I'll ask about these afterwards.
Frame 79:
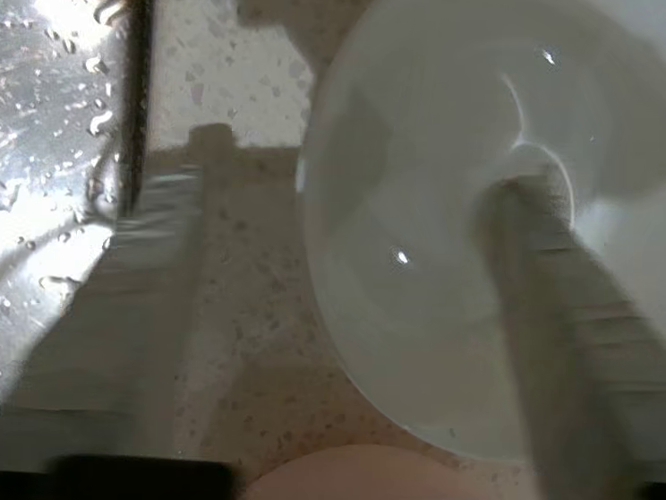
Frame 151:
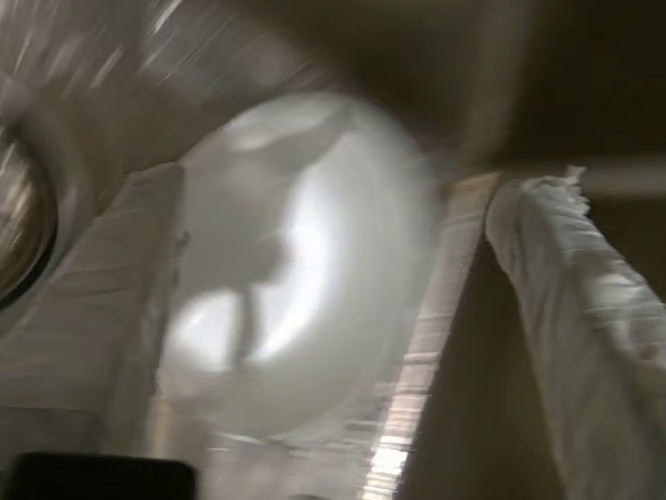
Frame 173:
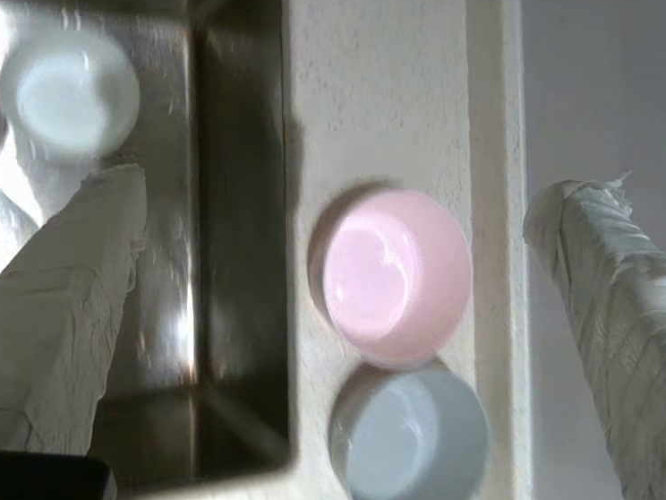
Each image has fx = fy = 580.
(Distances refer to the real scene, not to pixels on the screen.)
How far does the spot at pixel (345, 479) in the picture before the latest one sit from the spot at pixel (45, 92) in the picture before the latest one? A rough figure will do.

They're about 9 inches apart.

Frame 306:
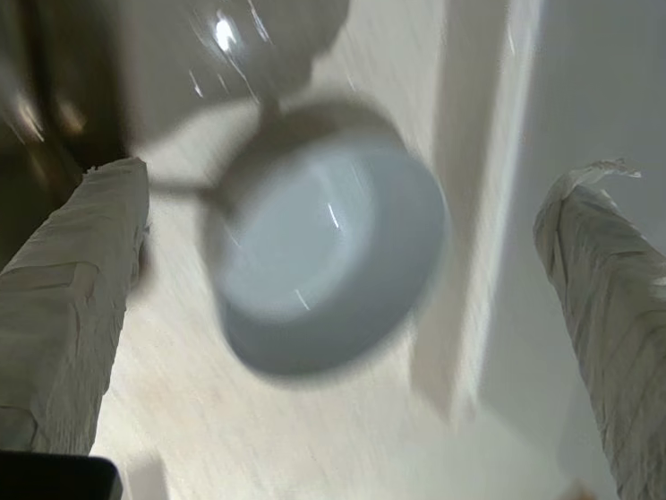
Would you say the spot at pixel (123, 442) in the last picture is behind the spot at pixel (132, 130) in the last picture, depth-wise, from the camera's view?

yes

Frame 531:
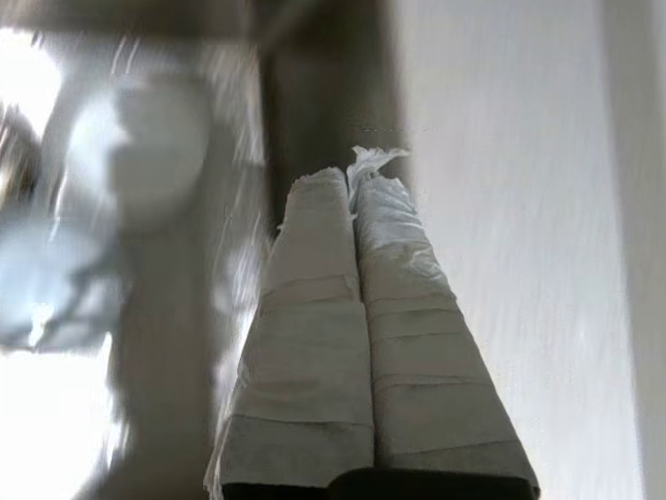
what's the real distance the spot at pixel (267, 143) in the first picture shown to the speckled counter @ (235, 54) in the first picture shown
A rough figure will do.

Best guess: 1 inch.

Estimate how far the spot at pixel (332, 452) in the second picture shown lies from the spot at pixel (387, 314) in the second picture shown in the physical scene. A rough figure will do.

The distance is about 3 inches.

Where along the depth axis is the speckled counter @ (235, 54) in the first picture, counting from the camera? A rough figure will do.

Roughly 6 inches.

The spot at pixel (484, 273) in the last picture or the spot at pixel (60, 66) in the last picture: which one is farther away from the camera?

The spot at pixel (60, 66) in the last picture is further away.

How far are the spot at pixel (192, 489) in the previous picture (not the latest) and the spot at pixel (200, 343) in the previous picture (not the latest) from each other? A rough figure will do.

~4 inches

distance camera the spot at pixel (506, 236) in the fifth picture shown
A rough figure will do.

The spot at pixel (506, 236) in the fifth picture shown sits about 14 inches away.

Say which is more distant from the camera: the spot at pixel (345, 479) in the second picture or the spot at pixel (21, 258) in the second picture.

The spot at pixel (345, 479) in the second picture is the farther one.

